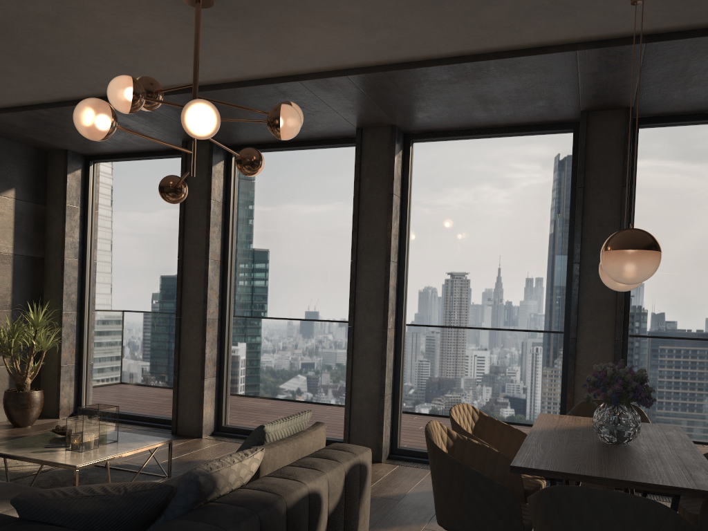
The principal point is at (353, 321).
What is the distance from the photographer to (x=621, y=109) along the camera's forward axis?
15.6ft

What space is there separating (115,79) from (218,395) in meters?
3.84

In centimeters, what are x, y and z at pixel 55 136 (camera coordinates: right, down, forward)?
(-306, -190, 626)

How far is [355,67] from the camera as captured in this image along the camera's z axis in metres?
4.28

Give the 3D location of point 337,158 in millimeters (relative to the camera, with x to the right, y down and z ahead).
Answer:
(-158, -1581, 5928)

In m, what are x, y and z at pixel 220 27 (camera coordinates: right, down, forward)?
(-0.82, -1.81, 3.75)

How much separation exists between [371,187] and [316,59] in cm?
152

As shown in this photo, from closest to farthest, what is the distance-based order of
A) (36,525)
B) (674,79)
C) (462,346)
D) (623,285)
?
(36,525) < (623,285) < (674,79) < (462,346)

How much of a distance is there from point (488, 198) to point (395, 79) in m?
1.53

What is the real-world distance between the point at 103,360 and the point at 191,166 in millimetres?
4329

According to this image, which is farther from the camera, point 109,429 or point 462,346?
point 462,346

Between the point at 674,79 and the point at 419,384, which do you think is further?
the point at 419,384

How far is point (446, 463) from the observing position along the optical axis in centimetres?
266

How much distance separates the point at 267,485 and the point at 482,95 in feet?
11.1

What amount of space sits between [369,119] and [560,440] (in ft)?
11.2

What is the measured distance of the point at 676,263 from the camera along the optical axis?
486 cm

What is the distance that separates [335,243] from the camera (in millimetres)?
5937

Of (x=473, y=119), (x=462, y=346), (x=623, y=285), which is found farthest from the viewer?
(x=462, y=346)

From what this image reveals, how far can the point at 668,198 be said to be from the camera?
4879 millimetres

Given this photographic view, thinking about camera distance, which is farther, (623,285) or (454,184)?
(454,184)

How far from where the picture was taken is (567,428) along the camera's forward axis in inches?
129

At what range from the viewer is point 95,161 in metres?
7.02

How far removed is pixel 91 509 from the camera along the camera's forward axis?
2109mm
